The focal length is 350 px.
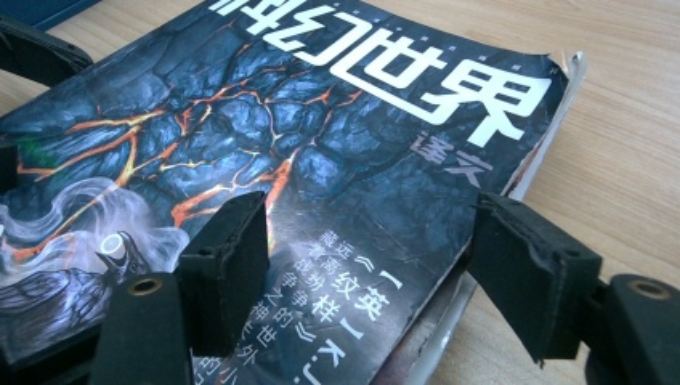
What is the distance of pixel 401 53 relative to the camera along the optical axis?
15.7cm

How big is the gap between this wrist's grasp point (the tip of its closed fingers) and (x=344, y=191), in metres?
0.01

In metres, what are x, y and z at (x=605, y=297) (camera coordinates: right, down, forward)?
(0.048, 0.019, 0.062)

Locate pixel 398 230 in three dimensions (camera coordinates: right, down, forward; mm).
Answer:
(19, 12, 110)

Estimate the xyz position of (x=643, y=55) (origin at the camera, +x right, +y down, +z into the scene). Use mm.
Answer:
(169, -76, 192)

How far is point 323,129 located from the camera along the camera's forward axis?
0.445 ft

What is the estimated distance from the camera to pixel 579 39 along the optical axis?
8.04 inches

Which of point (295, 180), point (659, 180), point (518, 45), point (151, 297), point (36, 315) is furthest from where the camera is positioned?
point (518, 45)

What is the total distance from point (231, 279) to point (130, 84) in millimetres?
136

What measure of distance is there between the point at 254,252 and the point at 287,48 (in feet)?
0.39

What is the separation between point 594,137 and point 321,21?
0.14 meters

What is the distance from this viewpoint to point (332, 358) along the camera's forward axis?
0.303ft

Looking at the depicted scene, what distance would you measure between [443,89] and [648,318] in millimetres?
109

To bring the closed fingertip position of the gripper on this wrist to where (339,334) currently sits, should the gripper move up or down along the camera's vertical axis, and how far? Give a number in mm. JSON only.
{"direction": "down", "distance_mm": 33}

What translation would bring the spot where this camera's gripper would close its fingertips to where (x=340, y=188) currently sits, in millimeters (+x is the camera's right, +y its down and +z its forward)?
(-8, -8, 8)

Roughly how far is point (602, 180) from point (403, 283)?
114 mm

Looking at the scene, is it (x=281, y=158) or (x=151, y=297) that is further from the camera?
(x=281, y=158)

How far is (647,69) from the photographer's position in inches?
7.33

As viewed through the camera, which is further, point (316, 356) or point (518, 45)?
point (518, 45)

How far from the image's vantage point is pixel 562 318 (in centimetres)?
6.5

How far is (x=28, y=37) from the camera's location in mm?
162

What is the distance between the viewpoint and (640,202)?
0.478ft

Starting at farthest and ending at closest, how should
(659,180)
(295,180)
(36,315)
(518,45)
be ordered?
1. (518,45)
2. (659,180)
3. (295,180)
4. (36,315)

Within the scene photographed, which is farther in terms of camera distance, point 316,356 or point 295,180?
point 295,180

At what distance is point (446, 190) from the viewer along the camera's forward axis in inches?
4.58

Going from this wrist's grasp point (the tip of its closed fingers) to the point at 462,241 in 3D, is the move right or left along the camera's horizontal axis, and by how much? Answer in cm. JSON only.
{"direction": "right", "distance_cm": 2.4}

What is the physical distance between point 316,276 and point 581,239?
0.359 feet
